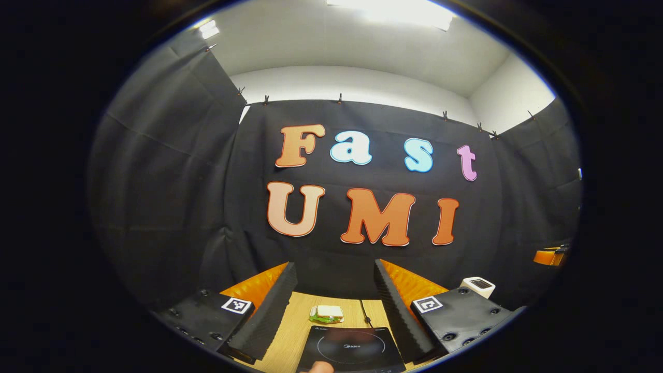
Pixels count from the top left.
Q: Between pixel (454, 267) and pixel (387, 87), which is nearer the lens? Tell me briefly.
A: Closer: pixel (454, 267)
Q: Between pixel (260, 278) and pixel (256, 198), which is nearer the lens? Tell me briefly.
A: Closer: pixel (260, 278)
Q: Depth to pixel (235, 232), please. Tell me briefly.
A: Roughly 77.2 centimetres from the viewpoint.
